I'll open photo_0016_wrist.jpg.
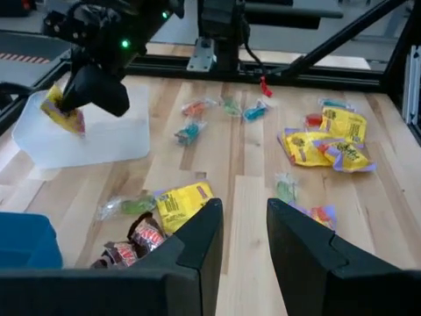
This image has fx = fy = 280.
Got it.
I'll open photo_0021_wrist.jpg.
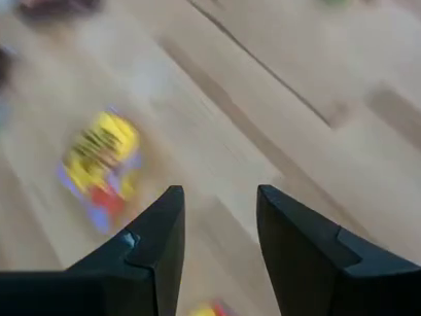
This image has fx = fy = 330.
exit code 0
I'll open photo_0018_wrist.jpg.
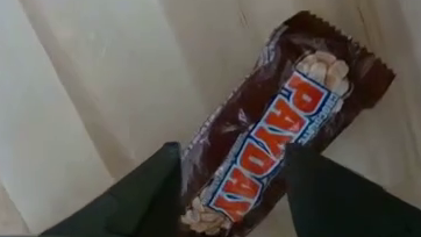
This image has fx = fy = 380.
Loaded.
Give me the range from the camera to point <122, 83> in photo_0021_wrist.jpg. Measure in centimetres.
28.5
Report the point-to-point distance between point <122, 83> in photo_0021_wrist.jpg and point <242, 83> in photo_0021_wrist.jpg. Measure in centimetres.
10.6
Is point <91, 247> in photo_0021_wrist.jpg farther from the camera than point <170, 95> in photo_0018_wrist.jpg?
Yes.
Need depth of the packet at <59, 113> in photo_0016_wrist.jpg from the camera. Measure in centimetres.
40.2
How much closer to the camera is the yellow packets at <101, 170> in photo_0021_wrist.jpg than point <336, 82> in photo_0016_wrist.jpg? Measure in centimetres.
36.0
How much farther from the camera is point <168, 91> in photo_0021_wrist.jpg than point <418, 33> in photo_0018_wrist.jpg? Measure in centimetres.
13.5
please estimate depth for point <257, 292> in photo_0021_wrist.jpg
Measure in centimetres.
21.9
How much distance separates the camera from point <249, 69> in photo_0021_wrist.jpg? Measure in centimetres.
24.9
